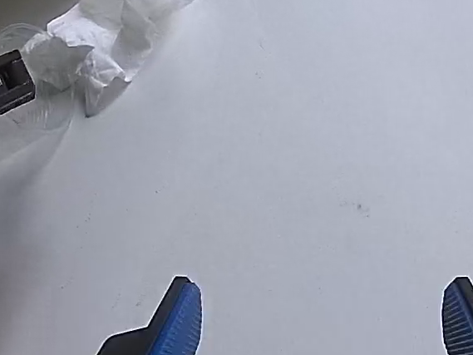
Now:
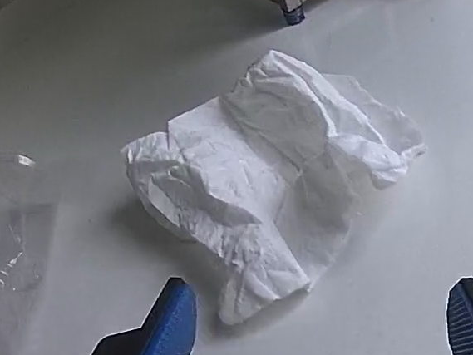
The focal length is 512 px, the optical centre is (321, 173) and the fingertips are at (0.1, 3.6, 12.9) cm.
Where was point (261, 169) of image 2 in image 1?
[102, 31]
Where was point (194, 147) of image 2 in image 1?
[58, 27]
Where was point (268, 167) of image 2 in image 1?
[107, 30]
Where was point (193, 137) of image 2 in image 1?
[59, 24]
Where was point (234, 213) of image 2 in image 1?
[81, 49]
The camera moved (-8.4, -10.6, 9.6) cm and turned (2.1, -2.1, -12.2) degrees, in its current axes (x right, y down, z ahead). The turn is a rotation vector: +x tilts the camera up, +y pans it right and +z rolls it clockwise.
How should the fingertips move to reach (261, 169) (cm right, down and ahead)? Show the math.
Match in image 1: (102, 31)
Lens distortion: too large to triangulate
Depth by eye ≈ 21.0 cm
Right of the camera = (x - centre x) * depth / focal length = (261 - 321) * 21.0 / 512 = -2.5 cm
Down from the camera = (y - centre y) * depth / focal length = (169 - 173) * 21.0 / 512 = -0.2 cm
From the fingertips = (right, down, depth) - fingertips = (-2.5, -0.2, 21.0) - (0.1, 3.6, 12.9) = (-2.6, -3.8, 8.1) cm
Would the fingertips close on that exact spot? no
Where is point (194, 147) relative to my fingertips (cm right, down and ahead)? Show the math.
Match in image 1: (58, 27)
Lens distortion: too large to triangulate
Depth by eye ≈ 20.6 cm
Right of the camera = (x - centre x) * depth / focal length = (194 - 321) * 20.6 / 512 = -5.1 cm
Down from the camera = (y - centre y) * depth / focal length = (147 - 173) * 20.6 / 512 = -1.0 cm
From the fingertips = (right, down, depth) - fingertips = (-5.1, -1.0, 20.6) - (0.1, 3.6, 12.9) = (-5.2, -4.6, 7.7) cm
Would the fingertips close on that exact spot? no
